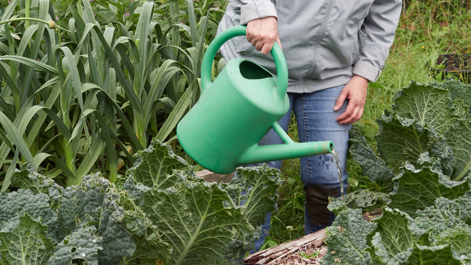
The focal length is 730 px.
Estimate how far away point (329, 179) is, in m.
2.620
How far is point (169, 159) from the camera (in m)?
2.097
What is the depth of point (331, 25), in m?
2.428
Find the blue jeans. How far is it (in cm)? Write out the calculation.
Pixel: (319, 165)
Edges: (308, 233), (321, 91)
Size in the image = sqrt((321 - 308)^2 + (233 - 91)^2) = 143 px
True size ≈ 51.3 cm
Distance from the camera = focal length * true size / size in the image = 730 * 51.3 / 143 = 261.9 cm
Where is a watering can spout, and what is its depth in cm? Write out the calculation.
Pixel: (284, 151)
Edges: (240, 157), (333, 146)
Size in the image = sqrt((333 - 240)^2 + (157 - 146)^2) = 94 px
True size ≈ 26.8 cm
Distance from the camera = focal length * true size / size in the image = 730 * 26.8 / 94 = 208.1 cm
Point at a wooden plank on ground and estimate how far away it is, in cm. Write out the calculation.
Pixel: (214, 176)
Edges: (195, 174), (232, 178)
Size in the image = sqrt((232 - 195)^2 + (178 - 174)^2) = 37 px
True size ≈ 14.8 cm
Distance from the camera = focal length * true size / size in the image = 730 * 14.8 / 37 = 292.0 cm
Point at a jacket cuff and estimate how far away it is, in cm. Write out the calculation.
Pixel: (257, 11)
Edges: (240, 15), (274, 6)
Size in the image = sqrt((274 - 240)^2 + (15 - 6)^2) = 35 px
True size ≈ 10.5 cm
Distance from the camera = focal length * true size / size in the image = 730 * 10.5 / 35 = 219.0 cm
